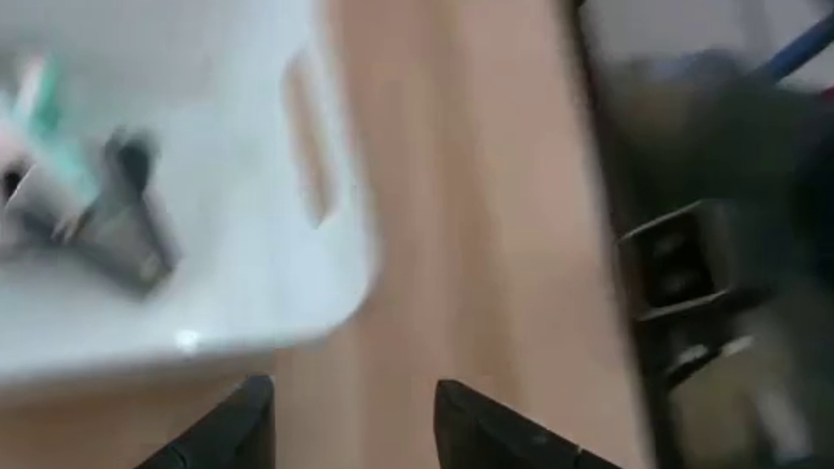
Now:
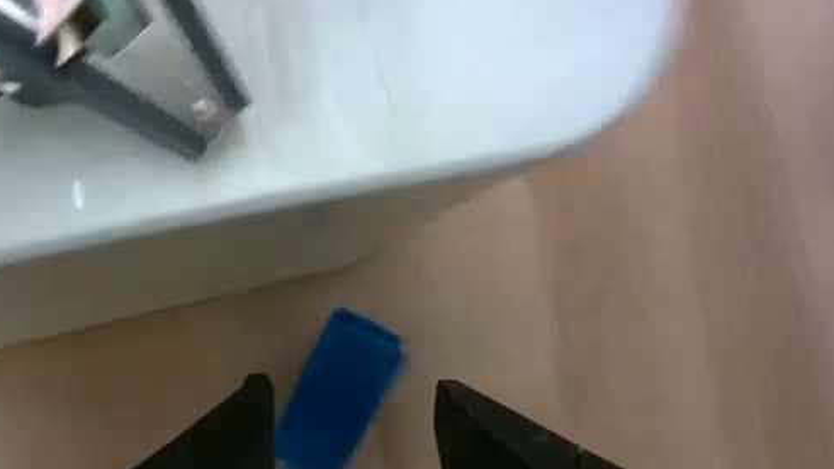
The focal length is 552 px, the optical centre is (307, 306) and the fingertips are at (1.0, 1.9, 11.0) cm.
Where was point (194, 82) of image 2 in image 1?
[143, 251]
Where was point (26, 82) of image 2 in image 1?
[42, 248]
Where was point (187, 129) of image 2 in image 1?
[137, 281]
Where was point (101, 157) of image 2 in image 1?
[82, 293]
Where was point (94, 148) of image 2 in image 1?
[78, 286]
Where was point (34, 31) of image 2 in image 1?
[53, 226]
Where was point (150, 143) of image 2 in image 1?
[114, 285]
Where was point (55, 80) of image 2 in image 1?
[60, 248]
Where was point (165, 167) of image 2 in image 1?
[122, 303]
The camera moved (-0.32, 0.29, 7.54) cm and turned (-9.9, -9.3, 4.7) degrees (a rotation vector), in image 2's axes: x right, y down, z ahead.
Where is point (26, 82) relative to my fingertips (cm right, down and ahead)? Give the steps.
Match in image 1: (42, 248)
Lens distortion: small
Without the rotation = (42, 248) rotated by (9.9, 9.3, -4.7) degrees = (132, 174)
Disparity in x = 132 - 26 = 106 px
Pixels from centre = 132 - 307 = -175 px
Depth = (focal length × move right - pixels from centre × move ahead) / disparity = (552 × (-0.32) - (-175) × 7.54) / 106 = (-176.64 - (-1319.5)) / 106 = 1142.86 / 106 = 10.8 cm
Right of the camera = (x - centre x) × depth / focal length = (26 - 307) × 10.8 / 552 = -5.5 cm
Down from the camera = (y - centre y) × depth / focal length = (82 - 306) × 10.8 / 552 = -4.4 cm
Offset = (right, down, depth) - fingertips = (-5.5, -4.4, 10.8) - (1.0, 1.9, 11.0) = (-6.5, -6.3, -0.2) cm
Would the fingertips close on that exact spot? no
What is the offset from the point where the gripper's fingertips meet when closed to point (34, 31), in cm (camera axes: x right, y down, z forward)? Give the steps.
Match in image 1: (53, 226)
Lens distortion: small
Without the rotation = (53, 226) rotated by (9.9, 9.3, -4.7) degrees = (139, 150)
Disparity in y = 150 - 31 = 119 px
Pixels from centre = 150 - 306 = -156 px
Depth = (focal length × move down - pixels from centre × move ahead) / disparity = (552 × 0.29 - (-156) × 7.54) / 119 = (160.08 - (-1176.24)) / 119 = 1336.32 / 119 = 11.2 cm
Right of the camera = (x - centre x) × depth / focal length = (34 - 307) × 11.2 / 552 = -5.5 cm
Down from the camera = (y - centre y) × depth / focal length = (31 - 306) × 11.2 / 552 = -5.6 cm
Offset = (right, down, depth) - fingertips = (-5.5, -5.6, 11.2) - (1.0, 1.9, 11.0) = (-6.5, -7.5, 0.2) cm
Would the fingertips close on that exact spot? no
